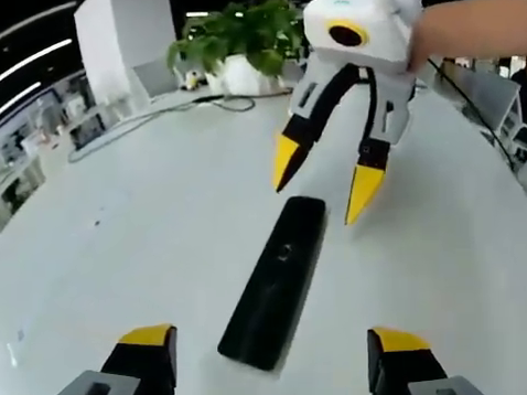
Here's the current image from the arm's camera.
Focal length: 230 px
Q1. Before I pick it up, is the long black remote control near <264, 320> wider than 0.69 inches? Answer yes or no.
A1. yes

